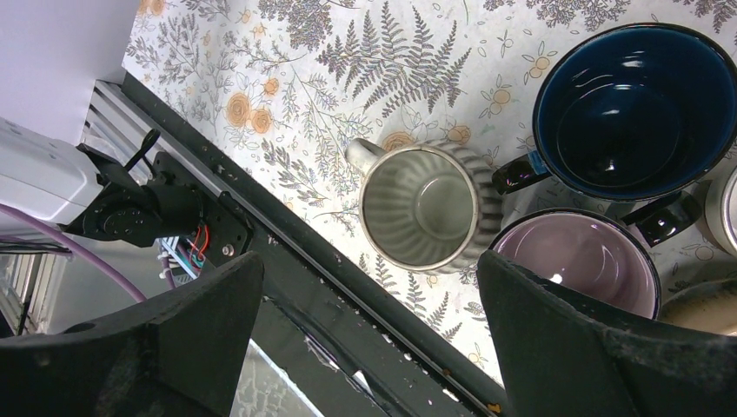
* **the ribbed grey-white mug at (426, 208) depth:** 0.33 m
* **depth at the spot at pixel (249, 220):** 0.44 m
* **nearer of the spot at pixel (158, 201) and the spot at pixel (654, 21):** the spot at pixel (654, 21)
* **the spot at pixel (511, 25) or the spot at pixel (132, 144) in front:** the spot at pixel (511, 25)
* **straight-line distance the spot at pixel (158, 201) to the ribbed grey-white mug at (426, 208):** 0.29 m
